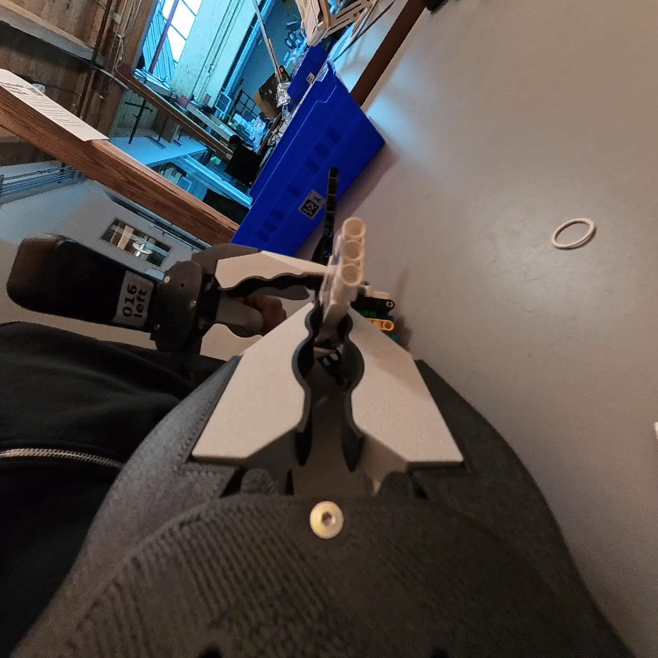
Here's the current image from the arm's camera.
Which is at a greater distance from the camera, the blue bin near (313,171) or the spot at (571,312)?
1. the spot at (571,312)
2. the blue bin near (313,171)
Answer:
2
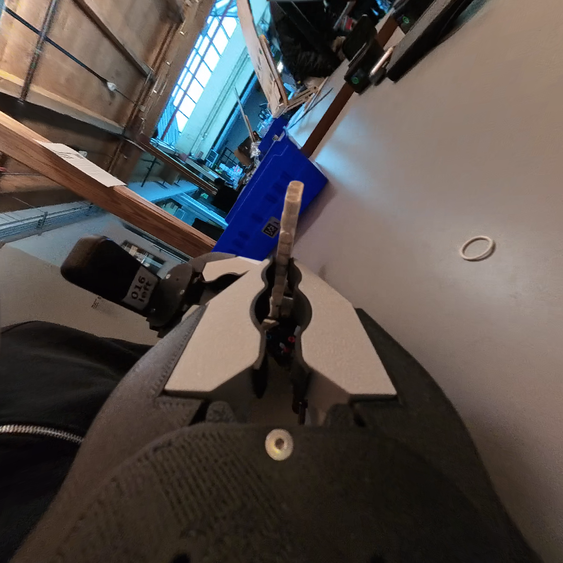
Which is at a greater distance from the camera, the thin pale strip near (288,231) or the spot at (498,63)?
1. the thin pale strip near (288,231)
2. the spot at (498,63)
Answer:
2
